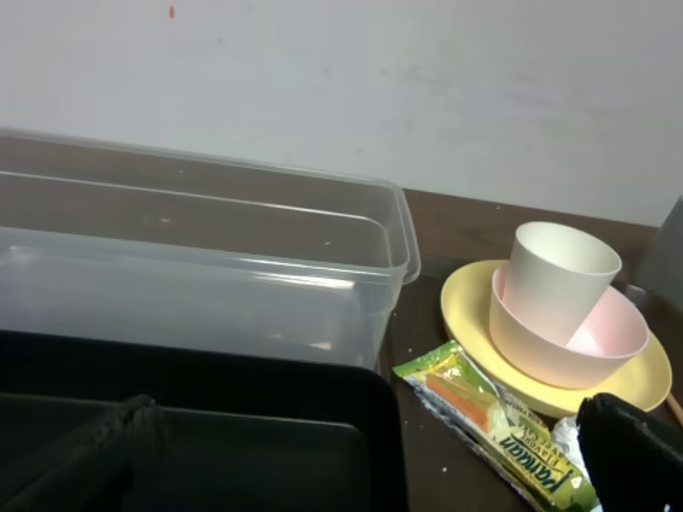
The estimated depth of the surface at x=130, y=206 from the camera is 0.37 m.
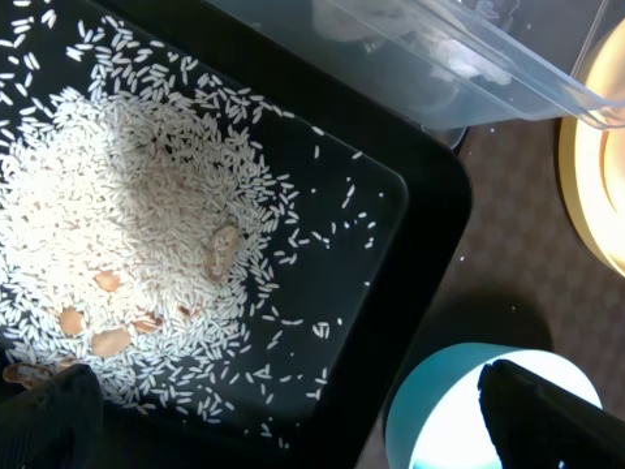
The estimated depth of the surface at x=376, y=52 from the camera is 0.18 m.
